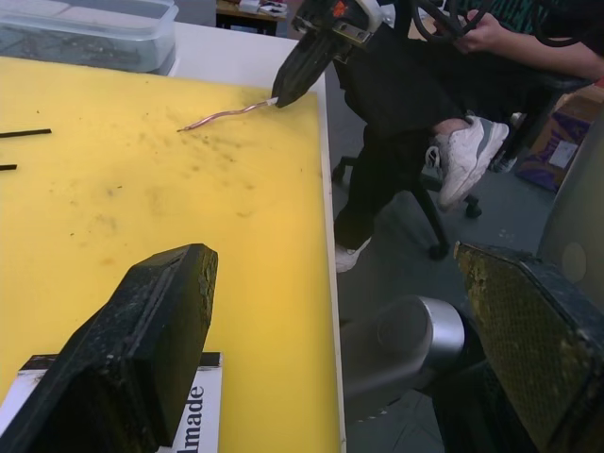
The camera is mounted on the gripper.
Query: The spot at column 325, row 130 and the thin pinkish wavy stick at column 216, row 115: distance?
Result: 4.0 inches
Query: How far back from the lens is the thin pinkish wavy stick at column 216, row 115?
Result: 13.2 inches
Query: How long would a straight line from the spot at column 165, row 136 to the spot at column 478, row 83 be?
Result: 34.5 inches
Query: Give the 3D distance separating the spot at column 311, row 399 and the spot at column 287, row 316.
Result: 1.8 inches
